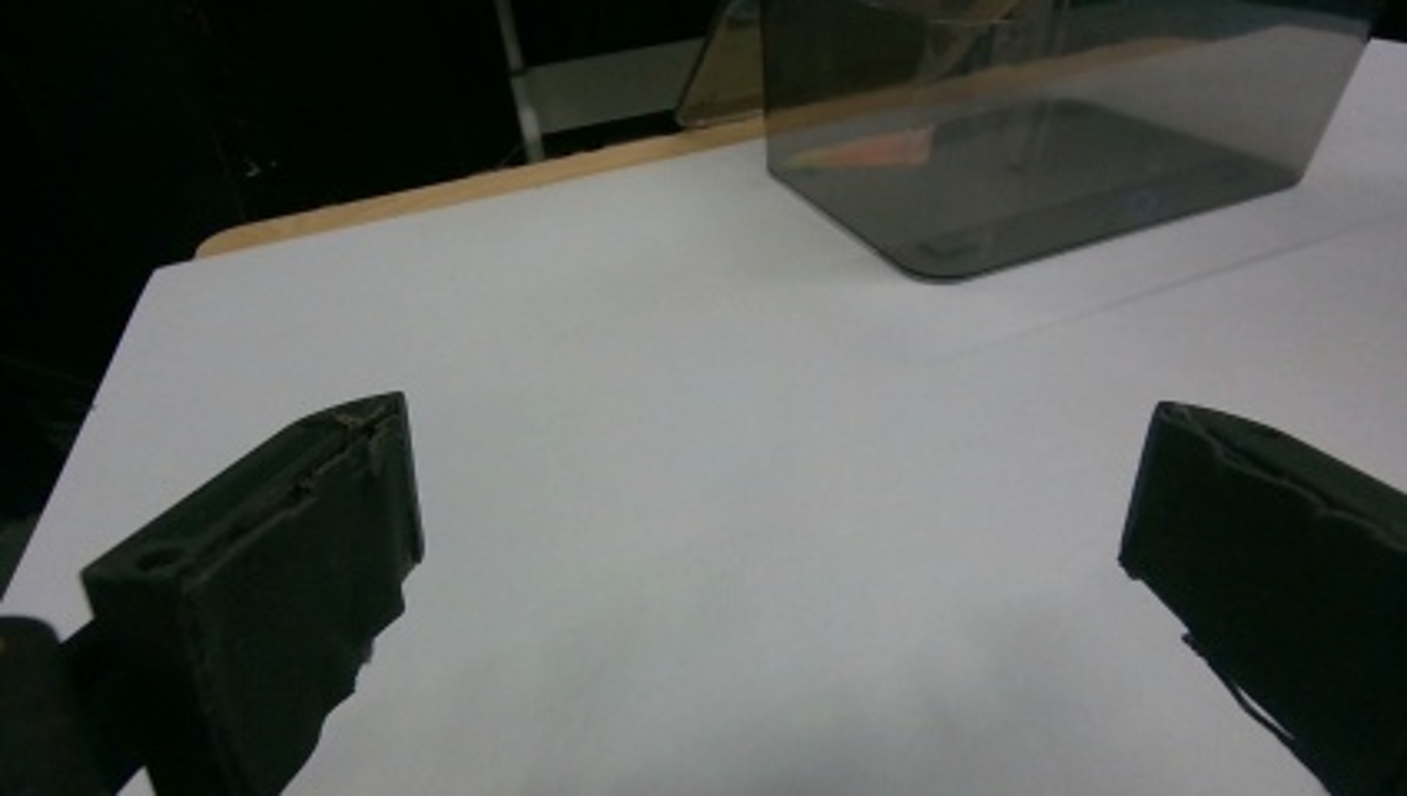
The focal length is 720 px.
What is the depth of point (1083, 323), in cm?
27.0
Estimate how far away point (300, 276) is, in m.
0.348
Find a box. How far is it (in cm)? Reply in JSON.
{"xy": [1066, 150], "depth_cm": 27.8}
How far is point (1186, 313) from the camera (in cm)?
27.0
